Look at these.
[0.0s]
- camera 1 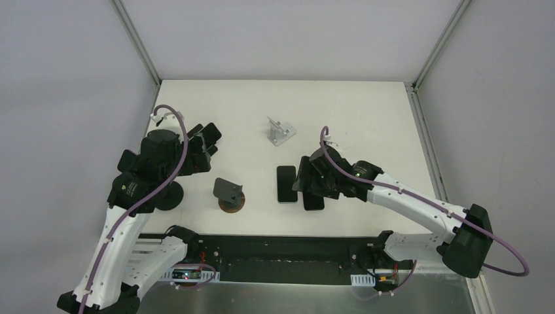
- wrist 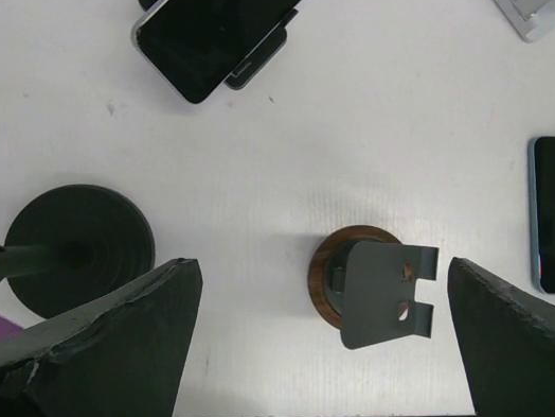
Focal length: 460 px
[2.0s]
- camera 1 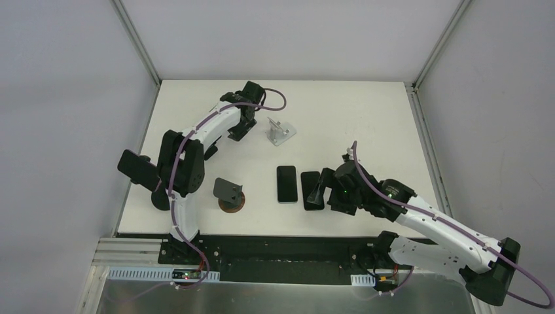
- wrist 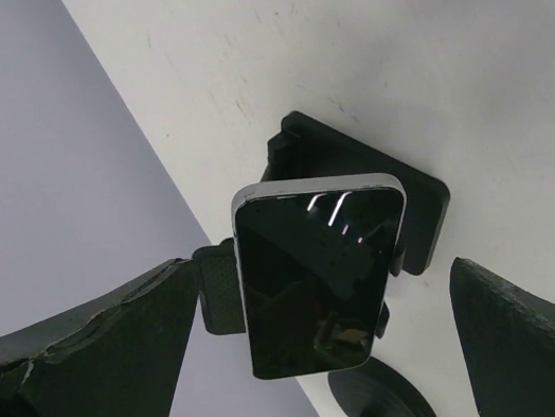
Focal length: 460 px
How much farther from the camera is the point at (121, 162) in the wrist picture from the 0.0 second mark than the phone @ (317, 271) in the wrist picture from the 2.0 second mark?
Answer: 18.7 cm.
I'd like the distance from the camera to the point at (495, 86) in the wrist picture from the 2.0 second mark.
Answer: 18.7 cm.
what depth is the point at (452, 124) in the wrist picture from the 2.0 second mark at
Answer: 21.4 cm.
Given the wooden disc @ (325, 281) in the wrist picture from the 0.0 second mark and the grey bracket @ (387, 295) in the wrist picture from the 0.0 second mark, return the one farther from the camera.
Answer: The wooden disc.
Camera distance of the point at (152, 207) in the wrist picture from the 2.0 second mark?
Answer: 50.6 cm.
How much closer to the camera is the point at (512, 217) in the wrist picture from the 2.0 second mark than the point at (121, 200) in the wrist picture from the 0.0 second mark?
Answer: 17.7 cm.
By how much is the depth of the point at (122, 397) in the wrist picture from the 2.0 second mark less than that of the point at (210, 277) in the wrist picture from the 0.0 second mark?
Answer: 29.6 cm.
